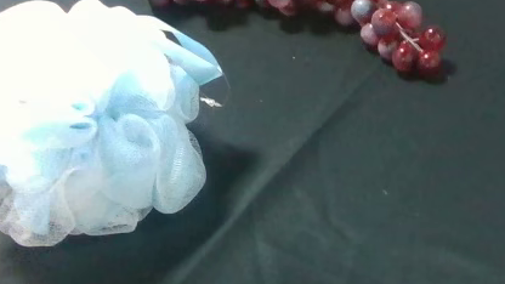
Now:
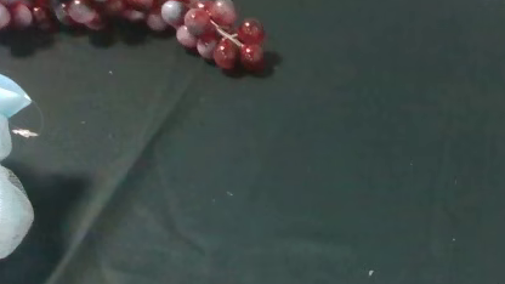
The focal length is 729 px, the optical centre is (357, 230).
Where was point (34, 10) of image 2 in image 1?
out of view
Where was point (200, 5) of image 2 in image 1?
[388, 6]
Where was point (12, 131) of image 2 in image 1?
[200, 99]
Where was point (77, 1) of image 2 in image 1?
out of view
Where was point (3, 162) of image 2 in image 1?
[188, 125]
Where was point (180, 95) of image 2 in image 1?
[353, 89]
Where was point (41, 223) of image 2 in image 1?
[212, 188]
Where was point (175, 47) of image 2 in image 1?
[357, 43]
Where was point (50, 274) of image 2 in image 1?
[209, 237]
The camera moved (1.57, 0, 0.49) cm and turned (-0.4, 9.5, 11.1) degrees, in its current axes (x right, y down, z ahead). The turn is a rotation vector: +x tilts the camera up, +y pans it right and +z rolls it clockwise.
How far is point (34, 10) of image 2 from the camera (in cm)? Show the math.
In image 1: out of view, so can't triangulate
Depth ~ 57.0 cm
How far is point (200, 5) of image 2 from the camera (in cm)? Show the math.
In image 1: (388, 6)
Lens distortion: small
Corrected for the turn = (388, 6) rotated by (0.4, -9.5, -11.1) degrees = (222, 8)
Disparity in x = 222 - 200 = 22 px
Pixels from centre = 222 - 357 = -135 px
Depth = (focal length * move right - pixels from centre * move ahead) / disparity = (729 * 1.57 - (-135) * 0.49) / 22 = (1144.53 - (-66.15)) / 22 = 1210.68 / 22 = 55.0 cm
